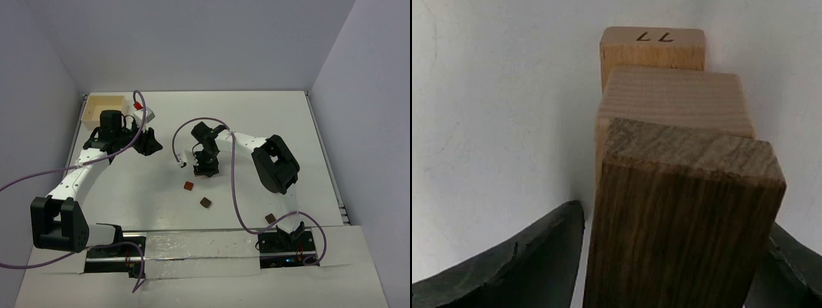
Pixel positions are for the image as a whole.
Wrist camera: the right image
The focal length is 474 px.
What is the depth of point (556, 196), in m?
0.15
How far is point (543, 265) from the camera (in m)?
0.11
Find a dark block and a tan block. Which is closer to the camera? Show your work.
Dark block: at (678, 270), depth ≈ 8.3 cm
Tan block: at (652, 42), depth ≈ 11.0 cm
Compare the depths: 8.3 < 11.0
Closer: dark block
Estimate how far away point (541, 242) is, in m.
0.11
